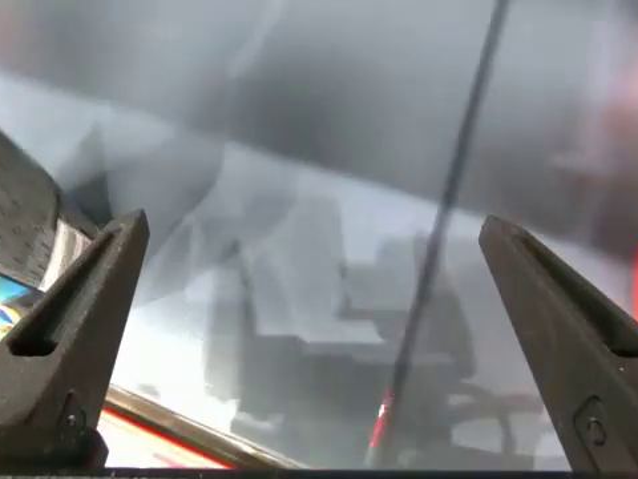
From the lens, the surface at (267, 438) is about 16.7 cm away.
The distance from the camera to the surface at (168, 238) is 20.4 cm.
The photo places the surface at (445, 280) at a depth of 19.6 cm.
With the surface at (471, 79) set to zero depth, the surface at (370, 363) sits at -6.7 cm.
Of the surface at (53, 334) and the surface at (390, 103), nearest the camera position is the surface at (53, 334).
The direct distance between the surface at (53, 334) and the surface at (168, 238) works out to 12.9 cm.
